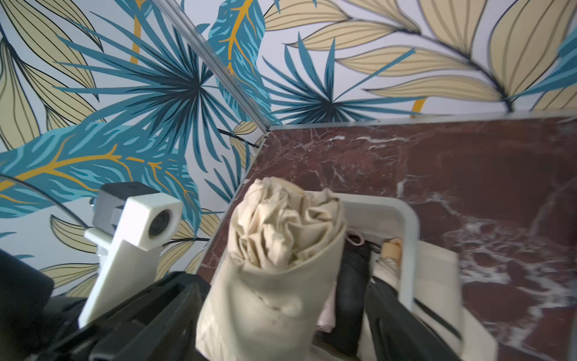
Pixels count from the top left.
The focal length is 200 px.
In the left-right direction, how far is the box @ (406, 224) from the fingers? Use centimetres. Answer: right 14.3 cm
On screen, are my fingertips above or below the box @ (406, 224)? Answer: below
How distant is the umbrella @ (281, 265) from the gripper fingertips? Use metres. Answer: 0.016 m
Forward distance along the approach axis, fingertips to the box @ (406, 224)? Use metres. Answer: 0.128 m
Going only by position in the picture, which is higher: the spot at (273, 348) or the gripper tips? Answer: the gripper tips
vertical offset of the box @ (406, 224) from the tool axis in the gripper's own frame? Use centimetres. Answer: down 6.4 cm
